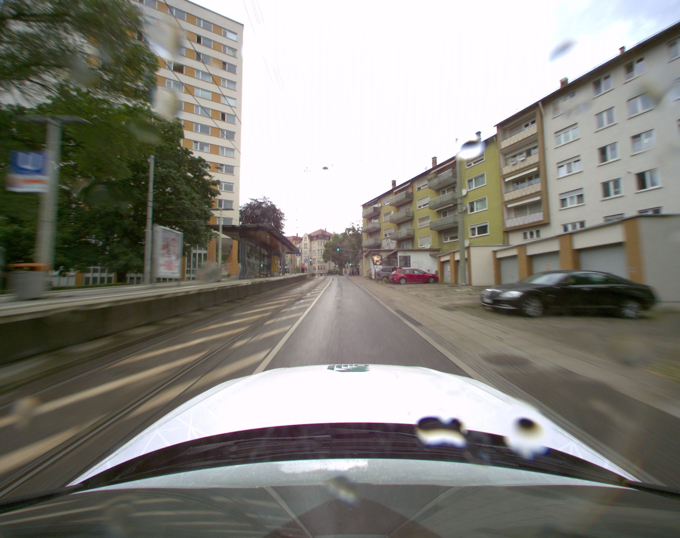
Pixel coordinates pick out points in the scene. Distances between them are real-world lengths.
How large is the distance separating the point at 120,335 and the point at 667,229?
729 inches

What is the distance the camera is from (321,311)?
8919mm

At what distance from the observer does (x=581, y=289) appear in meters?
7.69

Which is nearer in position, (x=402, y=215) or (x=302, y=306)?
(x=302, y=306)

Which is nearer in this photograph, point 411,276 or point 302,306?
point 302,306

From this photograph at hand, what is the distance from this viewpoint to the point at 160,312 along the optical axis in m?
7.28

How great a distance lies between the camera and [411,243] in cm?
3801

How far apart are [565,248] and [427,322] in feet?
38.7

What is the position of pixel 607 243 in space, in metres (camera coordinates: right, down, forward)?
(12.01, -1.08, 11.64)

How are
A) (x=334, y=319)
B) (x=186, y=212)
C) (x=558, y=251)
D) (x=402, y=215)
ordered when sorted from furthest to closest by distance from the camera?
(x=402, y=215) → (x=186, y=212) → (x=558, y=251) → (x=334, y=319)

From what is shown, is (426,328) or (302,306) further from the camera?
(302,306)

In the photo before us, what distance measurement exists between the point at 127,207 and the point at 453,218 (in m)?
32.5

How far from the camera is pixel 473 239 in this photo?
95.9ft

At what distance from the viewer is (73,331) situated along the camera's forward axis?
4916 millimetres

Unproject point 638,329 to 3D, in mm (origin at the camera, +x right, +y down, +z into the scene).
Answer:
(6984, 1457, 6046)

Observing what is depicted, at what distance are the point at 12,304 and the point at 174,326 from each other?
2.85 meters

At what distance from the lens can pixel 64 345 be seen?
4612 mm

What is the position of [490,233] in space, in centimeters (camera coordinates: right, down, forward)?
(1578, -358, 2751)

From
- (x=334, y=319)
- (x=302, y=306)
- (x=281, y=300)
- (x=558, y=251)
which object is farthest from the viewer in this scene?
(x=558, y=251)

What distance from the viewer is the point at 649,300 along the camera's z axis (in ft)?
25.6

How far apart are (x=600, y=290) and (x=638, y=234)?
16.6ft

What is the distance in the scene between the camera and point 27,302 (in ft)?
13.7

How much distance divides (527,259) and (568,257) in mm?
2965
